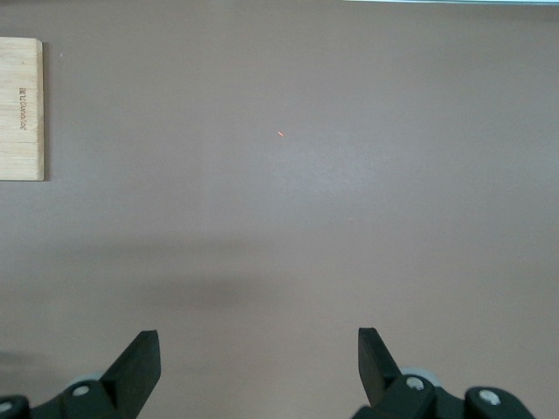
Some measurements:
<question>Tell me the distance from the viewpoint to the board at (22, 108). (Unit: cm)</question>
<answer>56</answer>
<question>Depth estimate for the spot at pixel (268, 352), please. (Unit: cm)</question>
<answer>61</answer>
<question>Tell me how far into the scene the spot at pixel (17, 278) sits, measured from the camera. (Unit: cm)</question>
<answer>59</answer>
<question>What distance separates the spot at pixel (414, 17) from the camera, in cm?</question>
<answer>59</answer>
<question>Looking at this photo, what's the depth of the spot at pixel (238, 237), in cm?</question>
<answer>60</answer>
